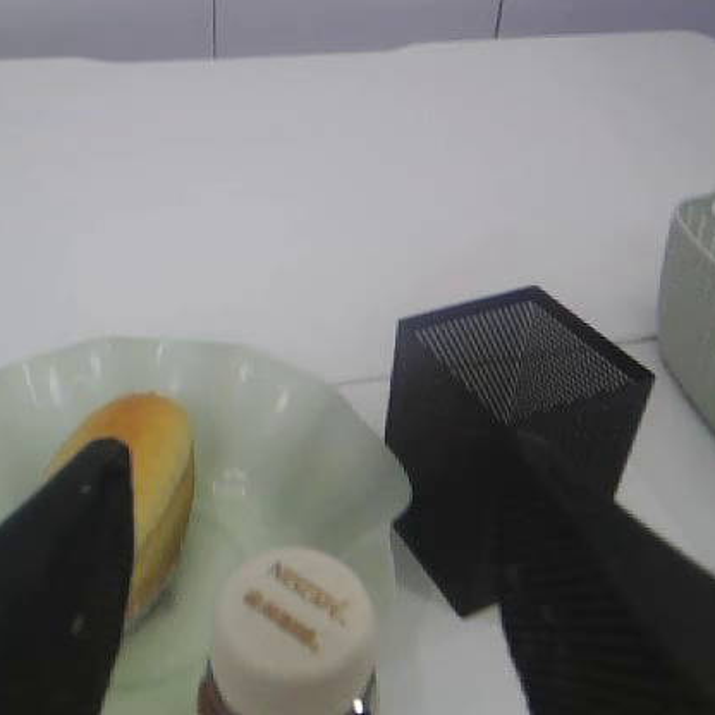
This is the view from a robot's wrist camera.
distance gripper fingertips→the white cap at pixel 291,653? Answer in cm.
Something like 5.0 cm.
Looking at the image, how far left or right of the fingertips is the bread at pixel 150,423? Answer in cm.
Estimate: 6.5 cm left.
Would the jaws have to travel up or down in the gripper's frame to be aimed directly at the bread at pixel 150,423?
Move down.
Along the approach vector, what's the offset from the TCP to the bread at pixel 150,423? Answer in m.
Looks like 0.205 m.
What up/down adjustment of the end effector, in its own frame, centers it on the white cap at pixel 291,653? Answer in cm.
You'd move 4.6 cm down.
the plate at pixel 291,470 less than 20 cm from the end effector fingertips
Nope
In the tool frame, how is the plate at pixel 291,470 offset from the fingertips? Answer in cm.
You'd move 0.7 cm left, 14.7 cm down and 22.5 cm forward.
